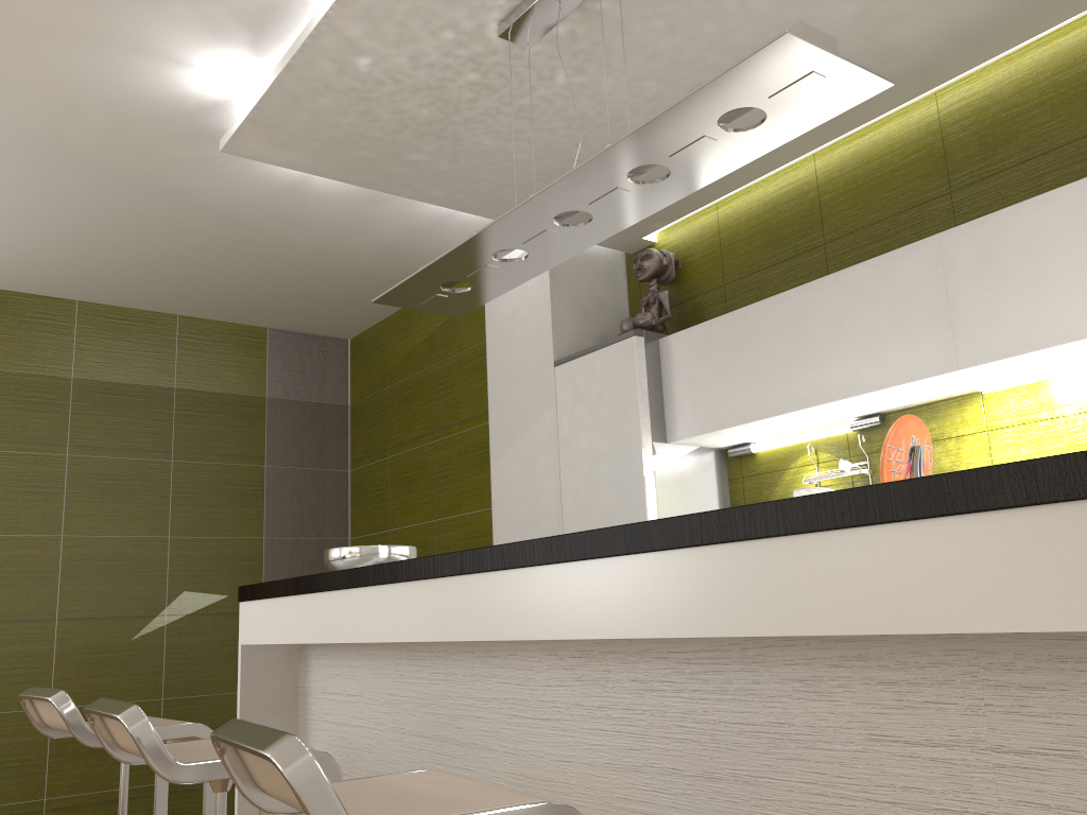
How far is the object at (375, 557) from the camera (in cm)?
318.7
